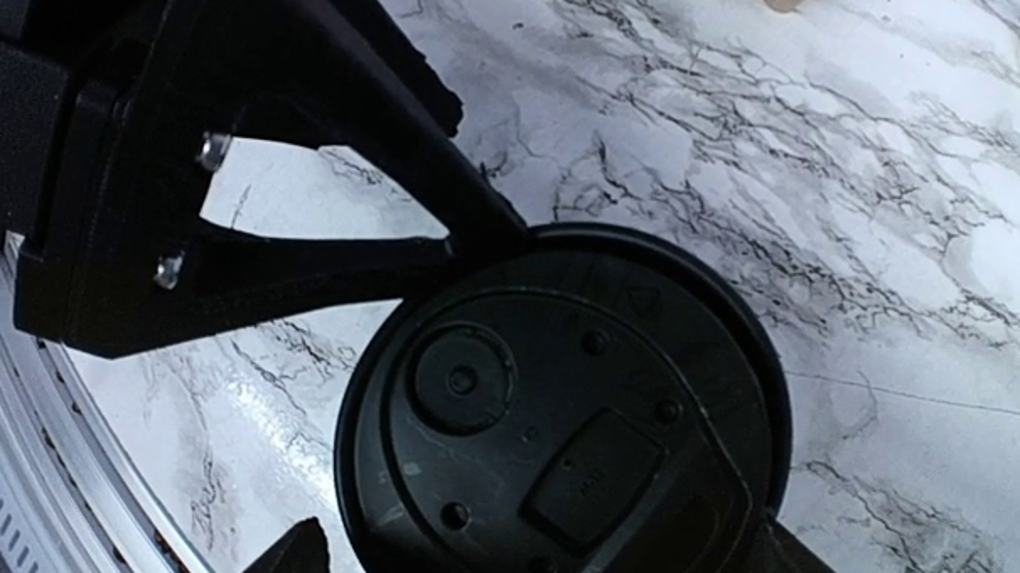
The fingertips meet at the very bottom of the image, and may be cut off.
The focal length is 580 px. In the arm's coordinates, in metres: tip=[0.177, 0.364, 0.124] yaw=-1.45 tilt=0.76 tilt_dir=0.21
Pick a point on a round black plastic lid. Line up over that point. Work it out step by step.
Round black plastic lid: pixel (563, 454)
Where the gripper would land: (532, 555)
Gap right in the image ~ 0.005 m
Gap up in the image ~ 0.019 m
Image right, in the arm's axes = (cos(yaw), sin(yaw)) = (cos(-1.45), sin(-1.45)) = (0.121, -0.993)
Image up, in the arm's axes = (-sin(yaw), cos(yaw)) = (0.993, 0.121)
Move = gap right * image right + gap up * image up = 0.005 * (0.121, -0.993) + 0.019 * (0.993, 0.121) = (0.019, -0.003) m
Goal = tip + move = (0.177, 0.364) + (0.019, -0.003) = (0.196, 0.361) m
Distance to move = sqrt(0.019**2 + (-0.003)**2) = 0.019 m
Lined up before the move (within 0.02 m)? 0.019 < 0.02, so yes
